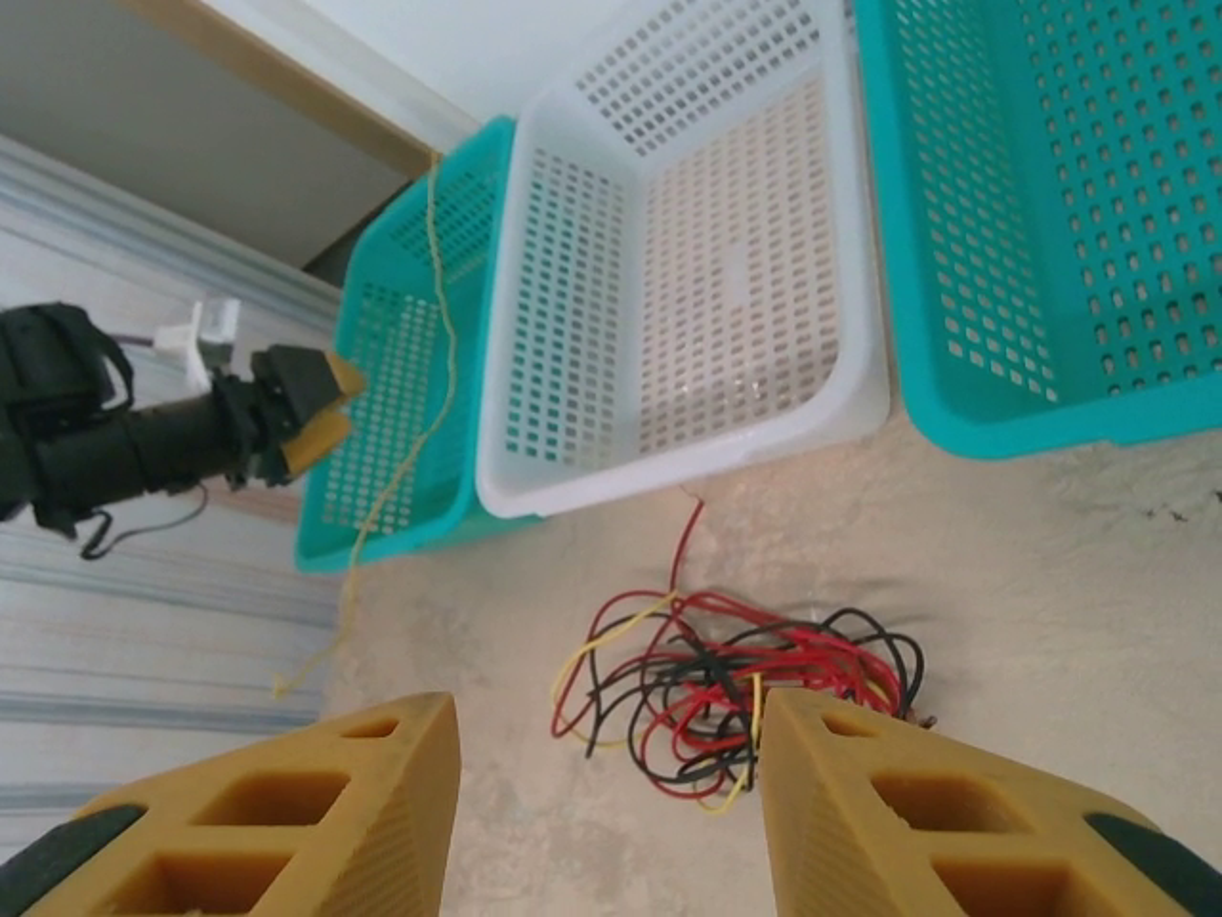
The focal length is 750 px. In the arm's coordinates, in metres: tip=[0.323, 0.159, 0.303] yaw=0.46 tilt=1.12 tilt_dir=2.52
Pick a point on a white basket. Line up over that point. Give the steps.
White basket: pixel (684, 333)
Going straight down, the gripper lands at: (1161, 789)
Error right in the image ~ -0.201 m
Error up in the image ~ 0.294 m
Image right, in the arm's axes = (cos(yaw), sin(yaw)) = (cos(0.46), sin(0.46)) = (0.896, 0.444)
Image up, in the arm's axes = (-sin(yaw), cos(yaw)) = (-0.444, 0.896)
Move = error right * image right + error up * image up = -0.201 * (0.896, 0.444) + 0.294 * (-0.444, 0.896) = (-0.311, 0.174) m
Goal = tip + move = (0.323, 0.159) + (-0.311, 0.174) = (0.012, 0.333) m
Length of the move = sqrt((-0.311)**2 + 0.174**2) = 0.356 m
Lined up to begin with (within 0.02 m)? 0.356 >= 0.02, so no
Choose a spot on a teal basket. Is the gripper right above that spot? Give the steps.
Teal basket: pixel (1045, 132)
Going straight down, the gripper lands at: (1161, 789)
Error right in the image ~ 0.034 m (measured parallel to the ground, though from here the point appears left of the landing spot)
Error up in the image ~ 0.303 m
Image right, in the arm's axes = (cos(yaw), sin(yaw)) = (cos(0.46), sin(0.46)) = (0.896, 0.444)
Image up, in the arm's axes = (-sin(yaw), cos(yaw)) = (-0.444, 0.896)
Move = error right * image right + error up * image up = 0.034 * (0.896, 0.444) + 0.303 * (-0.444, 0.896) = (-0.104, 0.287) m
Goal = tip + move = (0.323, 0.159) + (-0.104, 0.287) = (0.219, 0.446) m
Length of the move = sqrt((-0.104)**2 + 0.287**2) = 0.305 m
Lined up (within 0.02 m)? 0.305 >= 0.02, so no
